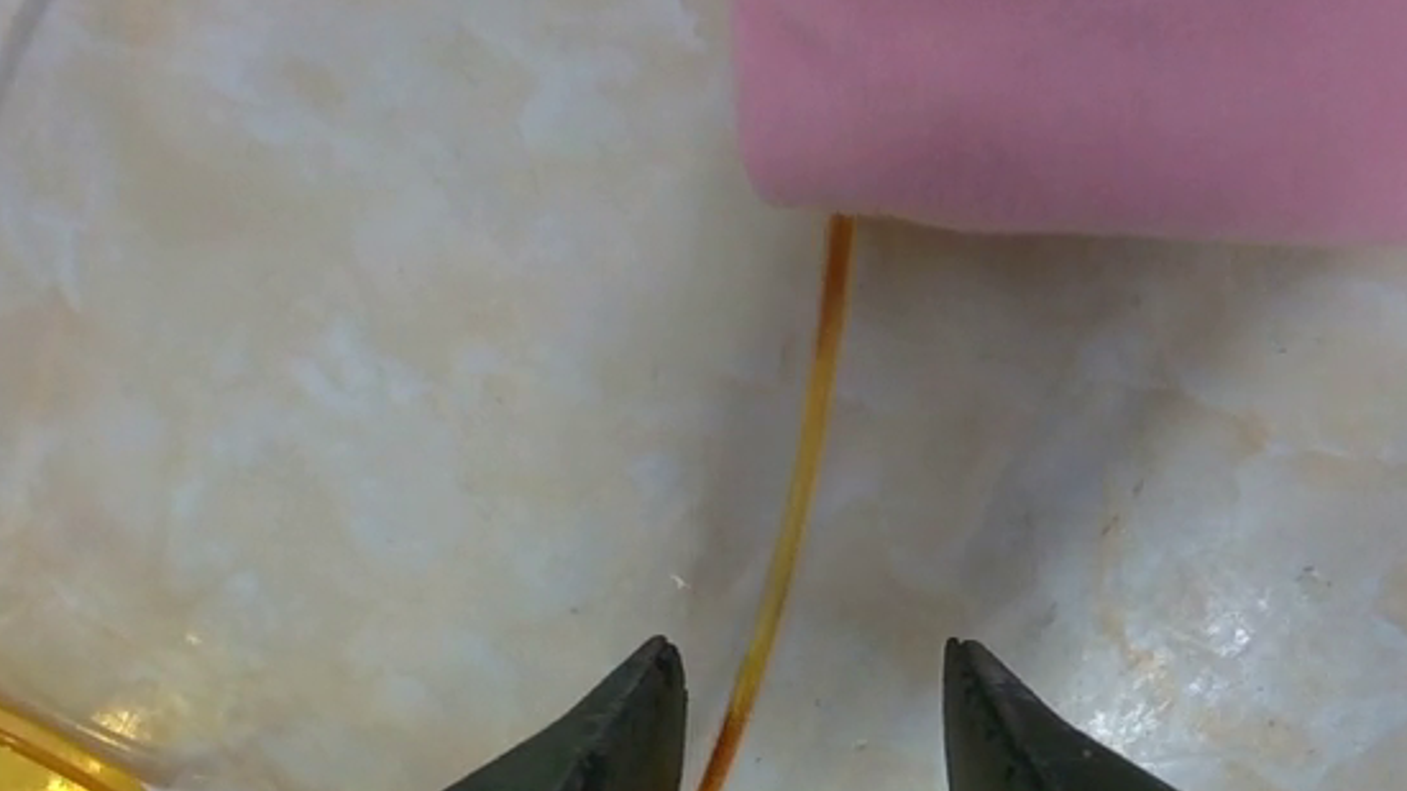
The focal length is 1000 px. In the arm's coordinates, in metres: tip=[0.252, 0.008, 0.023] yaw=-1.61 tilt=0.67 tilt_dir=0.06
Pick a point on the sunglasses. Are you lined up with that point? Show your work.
Sunglasses: at (49, 776)
Spot straight below the gripper: (821, 644)
Error right in the image ≈ -0.141 m
Error up in the image ≈ -0.030 m
Image right, in the arm's axes = (cos(yaw), sin(yaw)) = (cos(-1.61), sin(-1.61)) = (-0.039, -0.999)
Image up, in the arm's axes = (-sin(yaw), cos(yaw)) = (0.999, -0.039)
Move = error right × image right + error up × image up = -0.141 × (-0.039, -0.999) + (-0.030) × (0.999, -0.039) = (-0.024, 0.142) m
New position = tip + move = (0.252, 0.008) + (-0.024, 0.142) = (0.228, 0.150) m
Length of the move = √((-0.024)² + 0.142²) = 0.144 m
Lined up (within 0.02 m)? 0.144 ≥ 0.02, so no
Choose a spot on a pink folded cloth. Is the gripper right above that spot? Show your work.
Pink folded cloth: at (1183, 80)
Spot straight below the gripper: (821, 644)
Error right in the image ≈ 0.045 m
Error up in the image ≈ 0.078 m
Image right, in the arm's axes = (cos(yaw), sin(yaw)) = (cos(-1.61), sin(-1.61)) = (-0.039, -0.999)
Image up, in the arm's axes = (-sin(yaw), cos(yaw)) = (0.999, -0.039)
Move = error right × image right + error up × image up = 0.045 × (-0.039, -0.999) + 0.078 × (0.999, -0.039) = (0.076, -0.048) m
New position = tip + move = (0.252, 0.008) + (0.076, -0.048) = (0.328, -0.040) m
Length of the move = √(0.076² + (-0.048)²) = 0.090 m
Lined up (within 0.02 m)? 0.090 ≥ 0.02, so no
